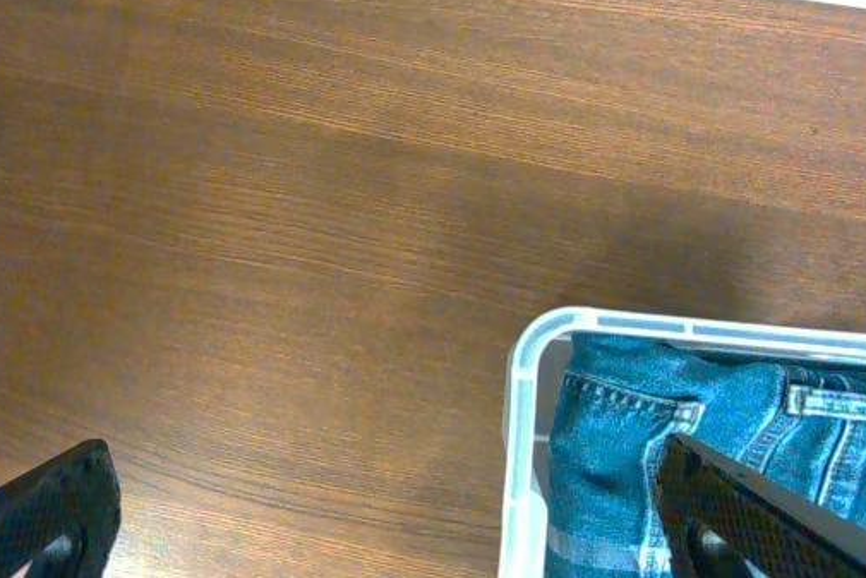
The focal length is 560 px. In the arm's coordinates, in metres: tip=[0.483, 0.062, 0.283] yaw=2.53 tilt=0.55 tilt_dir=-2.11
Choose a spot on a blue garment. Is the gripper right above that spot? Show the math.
Blue garment: at (829, 429)
Spot straight below the gripper: (408, 356)
Gap right in the picture: about 0.202 m
Gap up in the picture: about -0.025 m
Picture right, in the arm's axes = (cos(yaw), sin(yaw)) = (cos(2.53), sin(2.53)) = (-0.819, 0.574)
Picture up, in the arm's axes = (-sin(yaw), cos(yaw)) = (-0.574, -0.819)
Move = gap right * picture right + gap up * picture up = 0.202 * (-0.819, 0.574) + (-0.025) * (-0.574, -0.819) = (-0.151, 0.136) m
Target = tip + move = (0.483, 0.062) + (-0.151, 0.136) = (0.332, 0.198) m
Length of the move = sqrt((-0.151)^2 + 0.136^2) = 0.203 m
Lined up (within 0.02 m)? 0.203 >= 0.02, so no
